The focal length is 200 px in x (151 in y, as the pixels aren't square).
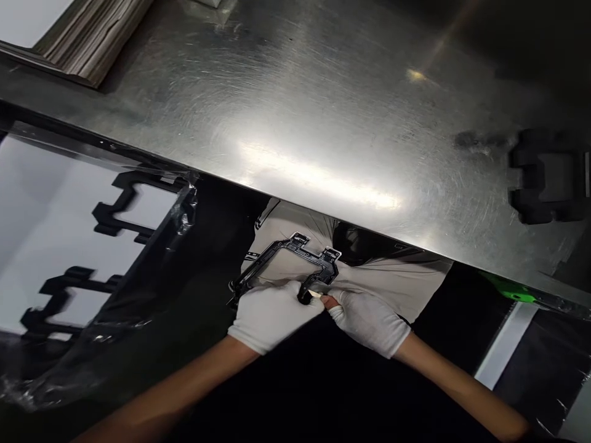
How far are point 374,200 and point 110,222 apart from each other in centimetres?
51.0

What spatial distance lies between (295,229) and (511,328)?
86.5 centimetres

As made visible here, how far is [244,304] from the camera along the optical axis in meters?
0.324

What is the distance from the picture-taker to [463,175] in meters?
0.247

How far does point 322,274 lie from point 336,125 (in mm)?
309

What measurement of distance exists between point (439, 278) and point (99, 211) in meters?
0.711

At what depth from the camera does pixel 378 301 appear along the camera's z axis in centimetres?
29.3

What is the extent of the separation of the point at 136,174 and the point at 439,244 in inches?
22.24

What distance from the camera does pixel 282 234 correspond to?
0.386 metres

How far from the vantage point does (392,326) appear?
248 millimetres

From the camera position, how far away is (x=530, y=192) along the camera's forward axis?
232 millimetres

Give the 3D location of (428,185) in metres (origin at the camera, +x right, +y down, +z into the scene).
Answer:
(0.187, -0.068, 0.250)

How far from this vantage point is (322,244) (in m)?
0.411

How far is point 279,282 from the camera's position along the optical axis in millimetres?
389

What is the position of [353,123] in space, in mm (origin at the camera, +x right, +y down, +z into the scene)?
(75, -170, 252)

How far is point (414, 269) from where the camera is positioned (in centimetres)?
38.2

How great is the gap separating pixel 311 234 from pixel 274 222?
7.4 cm

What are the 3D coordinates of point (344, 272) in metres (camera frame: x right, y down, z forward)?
(0.100, 0.136, 0.395)
